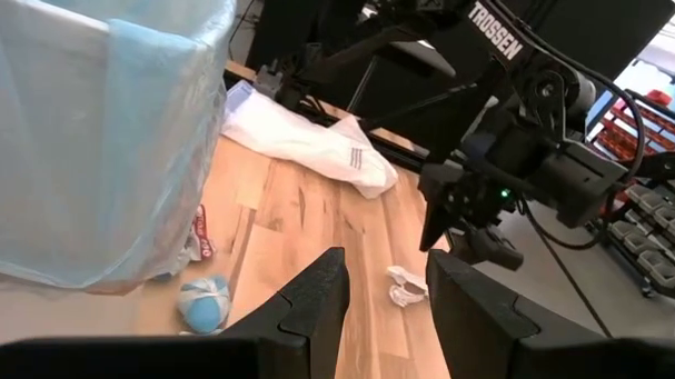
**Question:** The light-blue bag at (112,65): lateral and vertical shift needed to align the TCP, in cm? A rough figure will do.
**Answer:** left: 9 centimetres and up: 6 centimetres

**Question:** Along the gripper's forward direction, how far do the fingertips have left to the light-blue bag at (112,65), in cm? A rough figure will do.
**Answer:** ~3 centimetres

